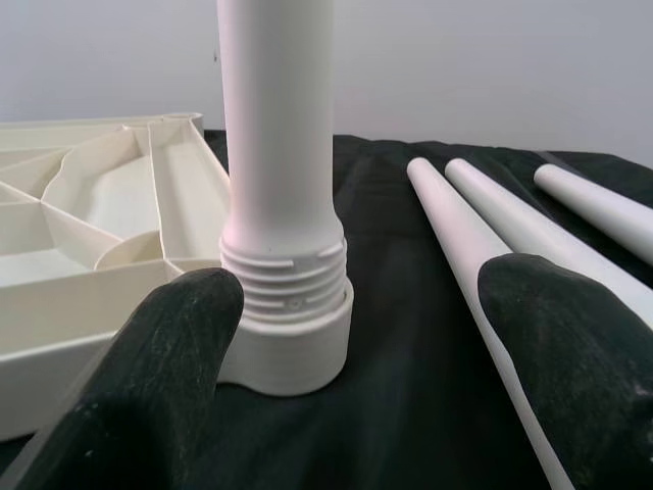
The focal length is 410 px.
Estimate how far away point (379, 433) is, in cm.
14.9
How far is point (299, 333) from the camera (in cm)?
14.9
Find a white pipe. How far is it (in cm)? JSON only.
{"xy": [622, 218], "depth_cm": 29.7}
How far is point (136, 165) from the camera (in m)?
0.435
